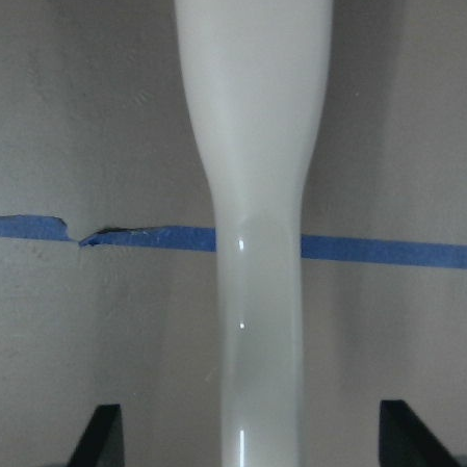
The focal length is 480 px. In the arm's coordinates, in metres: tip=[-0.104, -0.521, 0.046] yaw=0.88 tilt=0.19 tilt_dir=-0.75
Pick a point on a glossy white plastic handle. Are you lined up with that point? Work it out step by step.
Glossy white plastic handle: pixel (255, 50)
Going straight down, the gripper lands at: (248, 418)
Error right in the image ≈ 0.001 m
Error up in the image ≈ 0.113 m
Image right, in the arm's axes = (cos(yaw), sin(yaw)) = (cos(0.88), sin(0.88)) = (0.637, 0.771)
Image up, in the arm's axes = (-sin(yaw), cos(yaw)) = (-0.771, 0.637)
Move = error right · image right + error up · image up = 0.001 · (0.637, 0.771) + 0.113 · (-0.771, 0.637) = (-0.086, 0.073) m
New position = tip + move = (-0.104, -0.521) + (-0.086, 0.073) = (-0.190, -0.448) m
Length of the move = √((-0.086)² + 0.073²) = 0.113 m
Lined up (within 0.02 m)? 0.113 ≥ 0.02, so no
